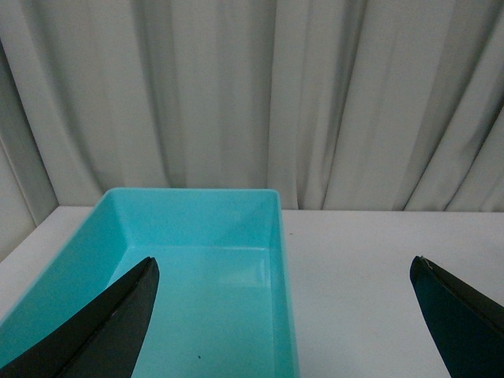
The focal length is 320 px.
Q: I need the distance between the fingertips and the turquoise bin at [279, 245]. Answer in millimeters.
A: 247 millimetres
